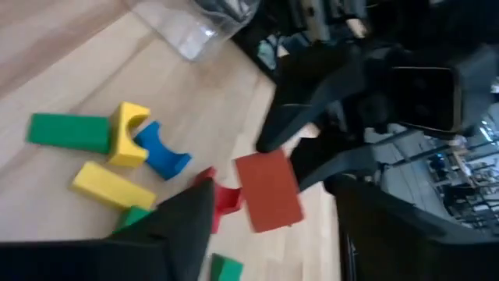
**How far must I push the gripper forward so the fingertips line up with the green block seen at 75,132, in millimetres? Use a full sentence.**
Only counting the approach direction, the green block seen at 75,132 is forward of the fingertip plane by 125 millimetres.

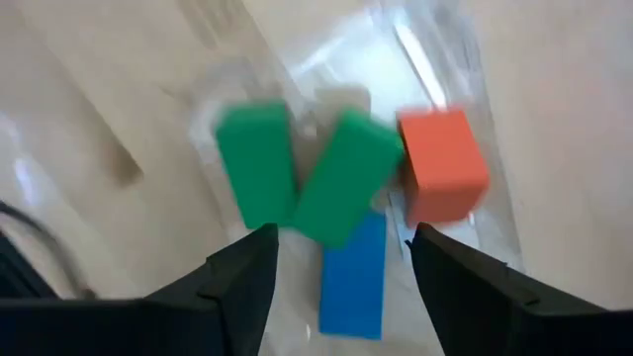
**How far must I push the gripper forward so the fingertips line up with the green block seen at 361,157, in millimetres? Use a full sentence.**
Only counting the approach direction, the green block seen at 361,157 is forward of the fingertip plane by 30 millimetres.

